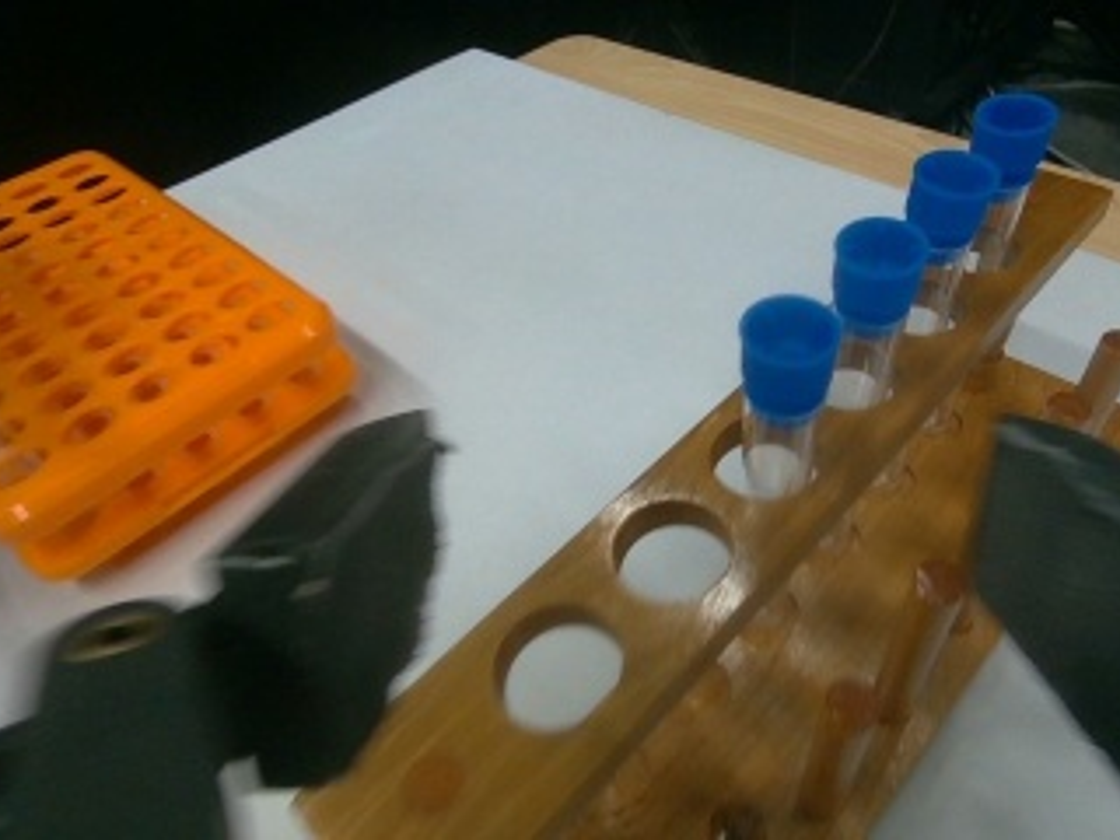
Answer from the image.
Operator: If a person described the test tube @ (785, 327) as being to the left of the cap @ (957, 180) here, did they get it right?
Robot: yes
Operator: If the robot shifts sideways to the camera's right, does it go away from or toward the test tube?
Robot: toward
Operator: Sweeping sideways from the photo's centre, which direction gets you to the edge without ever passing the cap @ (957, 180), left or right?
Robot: left
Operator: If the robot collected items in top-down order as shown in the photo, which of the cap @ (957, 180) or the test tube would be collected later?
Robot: the test tube
